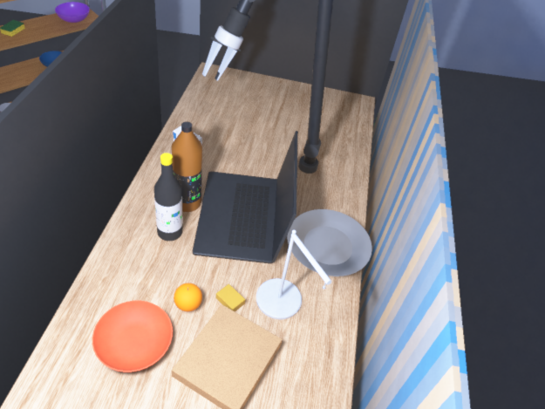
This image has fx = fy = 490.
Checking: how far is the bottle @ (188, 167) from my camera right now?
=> Approx. 1.41m
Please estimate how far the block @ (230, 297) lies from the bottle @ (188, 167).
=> Approx. 0.39m
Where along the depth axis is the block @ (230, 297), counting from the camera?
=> Approx. 1.33m
